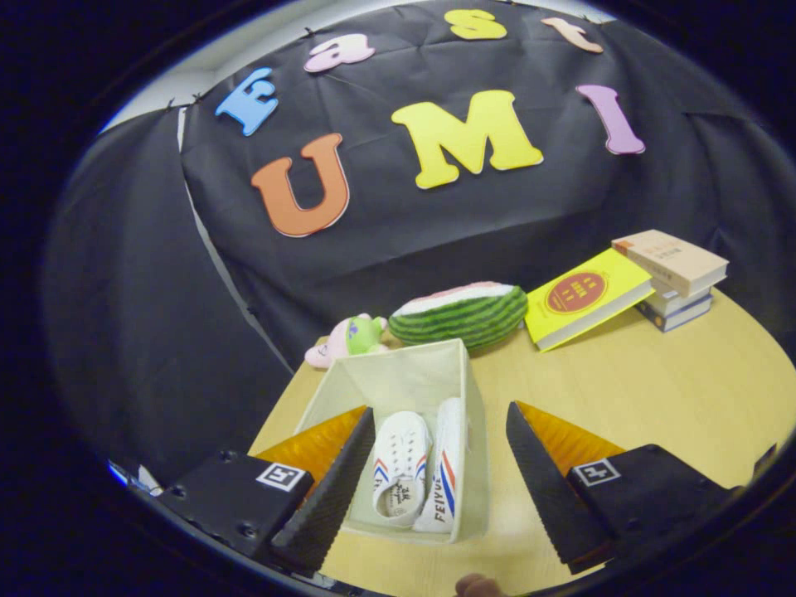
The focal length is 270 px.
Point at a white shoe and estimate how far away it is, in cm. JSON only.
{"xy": [405, 442], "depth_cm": 30.5}
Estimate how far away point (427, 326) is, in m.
0.501
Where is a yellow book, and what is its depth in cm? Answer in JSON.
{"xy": [574, 303], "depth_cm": 49.3}
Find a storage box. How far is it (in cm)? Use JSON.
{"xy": [408, 378], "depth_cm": 35.6}
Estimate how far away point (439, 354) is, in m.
0.327
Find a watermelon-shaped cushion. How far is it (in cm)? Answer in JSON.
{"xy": [474, 312], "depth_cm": 49.0}
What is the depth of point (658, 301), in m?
0.395
